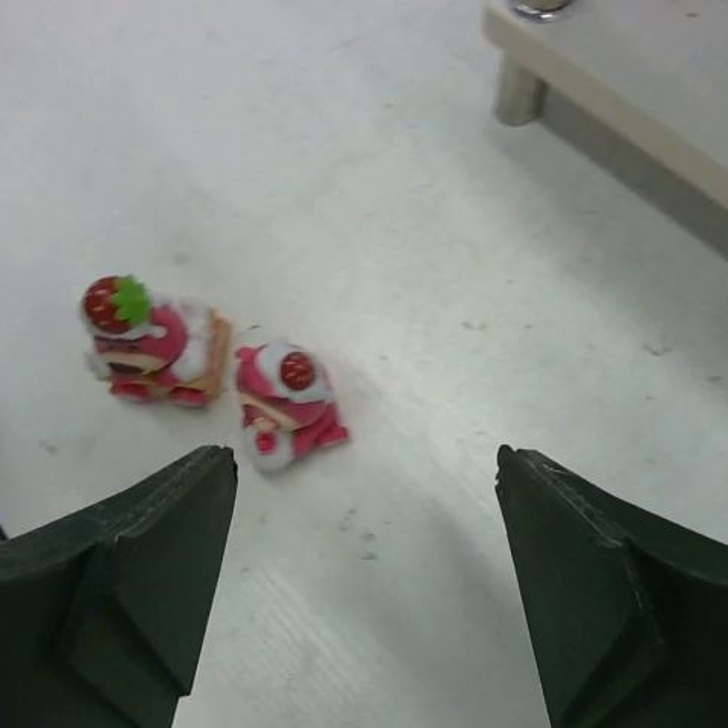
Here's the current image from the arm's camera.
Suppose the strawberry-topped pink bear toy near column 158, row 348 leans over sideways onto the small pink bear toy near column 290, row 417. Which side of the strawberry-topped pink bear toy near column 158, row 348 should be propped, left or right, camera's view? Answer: Right
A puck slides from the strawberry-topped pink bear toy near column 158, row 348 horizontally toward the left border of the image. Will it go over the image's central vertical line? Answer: No
